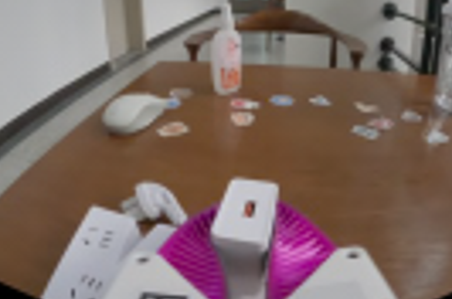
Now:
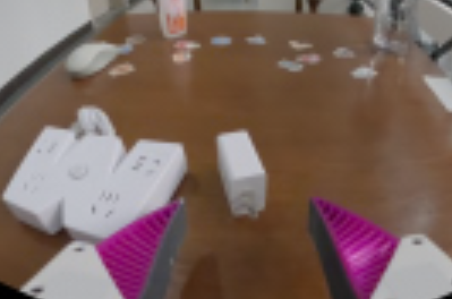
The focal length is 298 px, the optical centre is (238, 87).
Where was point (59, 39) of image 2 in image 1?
[76, 76]
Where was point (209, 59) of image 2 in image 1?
[273, 122]
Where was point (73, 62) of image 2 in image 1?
[111, 116]
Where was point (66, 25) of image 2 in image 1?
[83, 65]
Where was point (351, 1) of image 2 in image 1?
[381, 55]
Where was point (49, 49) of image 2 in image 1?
[65, 86]
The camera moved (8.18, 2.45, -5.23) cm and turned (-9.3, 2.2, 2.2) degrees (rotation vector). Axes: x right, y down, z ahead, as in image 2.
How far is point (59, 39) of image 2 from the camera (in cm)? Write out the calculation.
Same point in image 1: (76, 76)
Lens distortion: too large to triangulate
Depth by eye ≈ 235.1 cm
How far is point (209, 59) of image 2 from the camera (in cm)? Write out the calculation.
Same point in image 1: (273, 122)
Lens distortion: small
With the camera's turn undone = (273, 122) rotated by (9.3, -2.2, -2.2) degrees = (262, 72)
Shift in x = 262 − 209 = 53 px
Pixels from centre = 262 − 238 = 24 px
Depth = (focal length × move right − pixels from centre × move ahead) / shift = (298 × 8.18 − 24 × (-5.23)) / 53 = (2437.64 − (-125.52)) / 53 = 2563.16 / 53 = 48.4 cm
